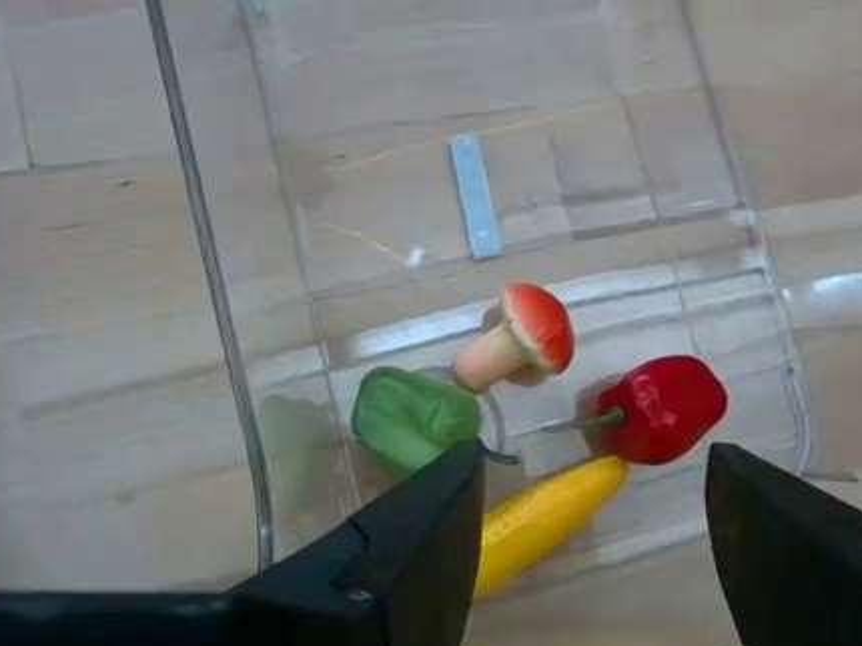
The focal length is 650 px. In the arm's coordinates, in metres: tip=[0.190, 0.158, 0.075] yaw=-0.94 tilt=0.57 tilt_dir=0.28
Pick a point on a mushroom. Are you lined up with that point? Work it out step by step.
Mushroom: at (528, 344)
Going straight down, the gripper lands at: (497, 486)
Gap right in the image ≈ 0.005 m
Gap up in the image ≈ 0.039 m
Image right, in the arm's axes = (cos(yaw), sin(yaw)) = (cos(-0.94), sin(-0.94)) = (0.590, -0.808)
Image up, in the arm's axes = (-sin(yaw), cos(yaw)) = (0.808, 0.590)
Move = gap right * image right + gap up * image up = 0.005 * (0.590, -0.808) + 0.039 * (0.808, 0.590) = (0.034, 0.019) m
Target = tip + move = (0.190, 0.158) + (0.034, 0.019) = (0.224, 0.177) m
Distance to move = sqrt(0.034^2 + 0.019^2) = 0.039 m
Lined up (within 0.02 m)? 0.039 >= 0.02, so no
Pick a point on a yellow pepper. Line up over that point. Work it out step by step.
Yellow pepper: at (532, 522)
Going straight down, the gripper lands at: (497, 486)
Gap right in the image ≈ 0.007 m
Gap up in the image ≈ -0.010 m
Image right, in the arm's axes = (cos(yaw), sin(yaw)) = (cos(-0.94), sin(-0.94)) = (0.590, -0.808)
Image up, in the arm's axes = (-sin(yaw), cos(yaw)) = (0.808, 0.590)
Move = gap right * image right + gap up * image up = 0.007 * (0.590, -0.808) + (-0.010) * (0.808, 0.590) = (-0.004, -0.012) m
Target = tip + move = (0.190, 0.158) + (-0.004, -0.012) = (0.186, 0.146) m
Distance to move = sqrt((-0.004)^2 + (-0.012)^2) = 0.013 m
Lined up to begin with (within 0.02 m)? 0.013 < 0.02, so yes
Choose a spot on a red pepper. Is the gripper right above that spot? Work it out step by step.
Red pepper: at (662, 408)
Going straight down, the gripper lands at: (497, 486)
Gap right in the image ≈ 0.043 m
Gap up in the image ≈ 0.022 m
Image right, in the arm's axes = (cos(yaw), sin(yaw)) = (cos(-0.94), sin(-0.94)) = (0.590, -0.808)
Image up, in the arm's axes = (-sin(yaw), cos(yaw)) = (0.808, 0.590)
Move = gap right * image right + gap up * image up = 0.043 * (0.590, -0.808) + 0.022 * (0.808, 0.590) = (0.043, -0.022) m
Target = tip + move = (0.190, 0.158) + (0.043, -0.022) = (0.233, 0.136) m
Distance to move = sqrt(0.043^2 + (-0.022)^2) = 0.048 m
Lined up (within 0.02 m)? 0.048 >= 0.02, so no
